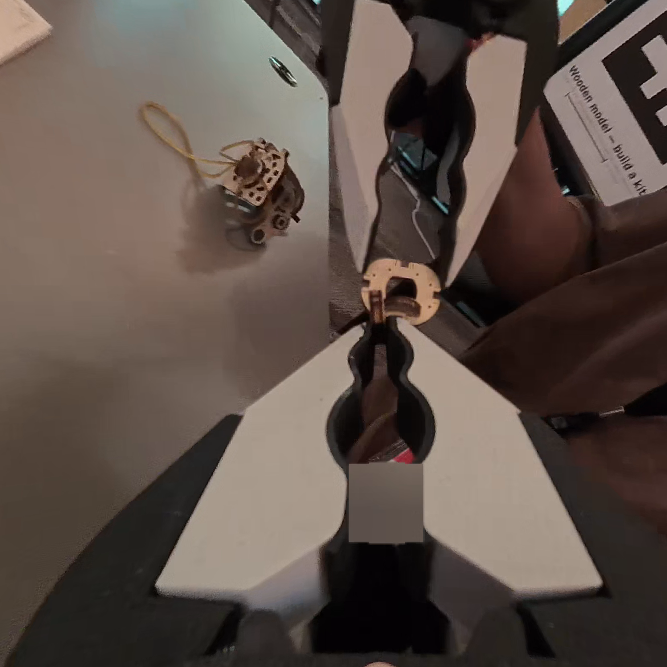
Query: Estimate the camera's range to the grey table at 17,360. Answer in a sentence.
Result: The grey table at 17,360 has a depth from the camera of 18.1 cm.
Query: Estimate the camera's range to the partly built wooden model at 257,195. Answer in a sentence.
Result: The partly built wooden model at 257,195 has a depth from the camera of 30.9 cm.
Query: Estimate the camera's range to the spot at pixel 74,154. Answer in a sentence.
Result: The spot at pixel 74,154 has a depth from the camera of 25.5 cm.
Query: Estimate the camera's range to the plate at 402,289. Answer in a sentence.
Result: The plate at 402,289 has a depth from the camera of 20.0 cm.
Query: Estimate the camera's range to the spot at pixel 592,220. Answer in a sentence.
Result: The spot at pixel 592,220 has a depth from the camera of 39.4 cm.
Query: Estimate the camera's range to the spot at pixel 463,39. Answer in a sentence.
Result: The spot at pixel 463,39 has a depth from the camera of 21.0 cm.
